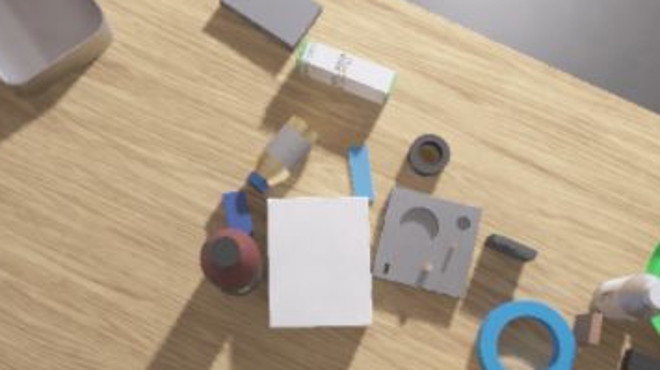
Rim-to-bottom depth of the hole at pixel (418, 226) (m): 0.01 metres
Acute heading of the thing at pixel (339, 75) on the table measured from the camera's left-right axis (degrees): 21 degrees
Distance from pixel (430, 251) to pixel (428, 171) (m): 0.10 metres
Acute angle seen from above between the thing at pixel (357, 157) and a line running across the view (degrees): 82 degrees
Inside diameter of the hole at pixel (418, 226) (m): 0.05 metres
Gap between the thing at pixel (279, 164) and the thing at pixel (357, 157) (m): 0.04 metres
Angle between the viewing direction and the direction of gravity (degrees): 13 degrees
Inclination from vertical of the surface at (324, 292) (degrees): 90 degrees
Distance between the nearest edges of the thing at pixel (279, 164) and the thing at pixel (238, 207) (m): 0.01 metres
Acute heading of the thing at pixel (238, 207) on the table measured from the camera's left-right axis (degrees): 79 degrees
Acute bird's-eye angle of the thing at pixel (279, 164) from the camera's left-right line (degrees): 50 degrees
